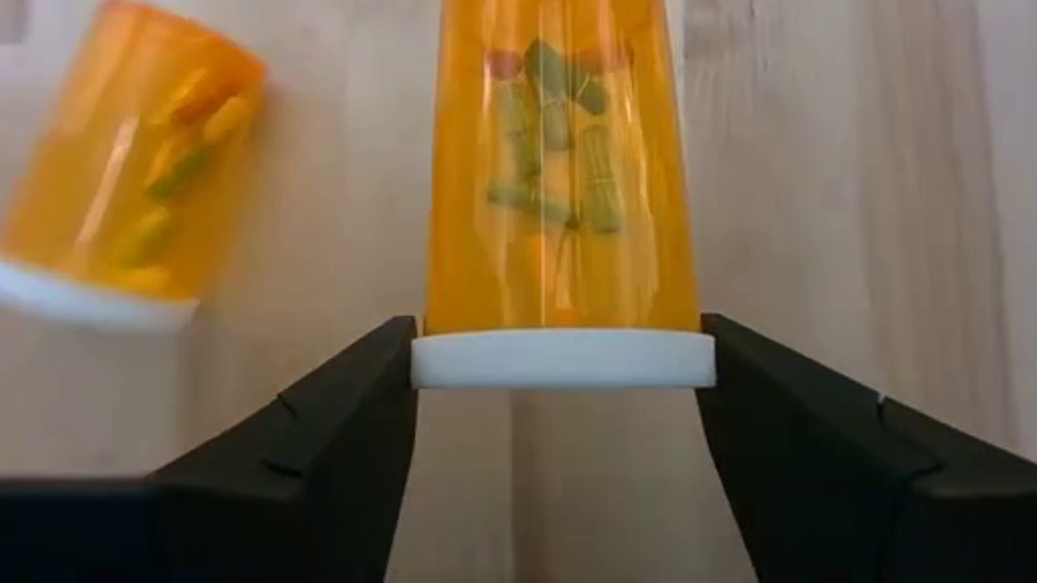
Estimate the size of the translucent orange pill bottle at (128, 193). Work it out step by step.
Physical size ≈ 6.6 cm
Edges: (66, 318), (211, 31)
Size in pixels = sqrt((211 - 66)^2 + (318 - 31)^2) = 322 px
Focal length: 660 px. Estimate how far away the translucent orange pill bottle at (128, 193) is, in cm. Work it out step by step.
Distance = focal length * physical size / size in pixels = 660 * 6.6 / 322 = 13.5 cm
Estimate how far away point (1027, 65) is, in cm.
15.9
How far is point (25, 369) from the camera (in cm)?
16.5
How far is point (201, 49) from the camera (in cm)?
14.1
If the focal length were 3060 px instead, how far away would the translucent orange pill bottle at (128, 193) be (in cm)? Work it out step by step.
Distance = focal length * physical size / size in pixels = 3060 * 6.6 / 322 = 62.7 cm
